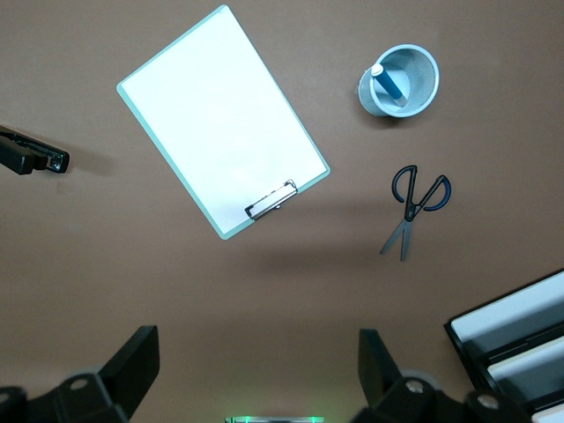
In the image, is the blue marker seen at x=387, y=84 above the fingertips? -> yes
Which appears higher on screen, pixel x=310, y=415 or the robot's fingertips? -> the robot's fingertips
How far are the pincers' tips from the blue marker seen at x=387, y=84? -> 0.405 meters
